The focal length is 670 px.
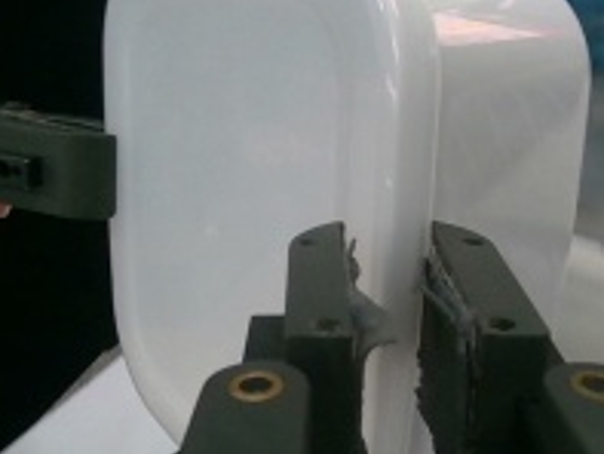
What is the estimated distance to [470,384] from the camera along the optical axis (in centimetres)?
7.4

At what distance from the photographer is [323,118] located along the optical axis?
0.118 metres

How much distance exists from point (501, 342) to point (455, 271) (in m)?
0.017

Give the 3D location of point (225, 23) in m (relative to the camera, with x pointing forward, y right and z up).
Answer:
(0.140, -0.016, 0.042)

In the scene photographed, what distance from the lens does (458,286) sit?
8.4 cm

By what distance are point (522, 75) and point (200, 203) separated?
0.271ft

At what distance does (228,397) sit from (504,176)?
94mm

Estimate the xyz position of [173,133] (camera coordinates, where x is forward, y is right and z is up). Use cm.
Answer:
(17.2, -3.2, 2.4)

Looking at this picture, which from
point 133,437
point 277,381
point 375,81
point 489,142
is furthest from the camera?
point 133,437

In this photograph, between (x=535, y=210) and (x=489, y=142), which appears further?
(x=535, y=210)

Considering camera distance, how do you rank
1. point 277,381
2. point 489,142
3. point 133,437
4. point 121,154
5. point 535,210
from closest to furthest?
1. point 277,381
2. point 489,142
3. point 535,210
4. point 121,154
5. point 133,437

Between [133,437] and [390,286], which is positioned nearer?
[390,286]

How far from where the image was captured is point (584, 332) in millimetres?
428

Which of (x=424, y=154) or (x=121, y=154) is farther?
(x=121, y=154)

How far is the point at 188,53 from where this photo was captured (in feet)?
0.519

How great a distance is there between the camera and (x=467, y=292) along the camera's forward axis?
80mm

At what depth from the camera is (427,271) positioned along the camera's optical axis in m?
0.100

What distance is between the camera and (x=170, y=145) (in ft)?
0.571

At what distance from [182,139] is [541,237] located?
9.3 cm

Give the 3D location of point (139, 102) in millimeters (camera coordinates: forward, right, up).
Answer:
(179, -43, 33)

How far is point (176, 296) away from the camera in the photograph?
0.592 feet

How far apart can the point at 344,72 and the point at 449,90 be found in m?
0.019
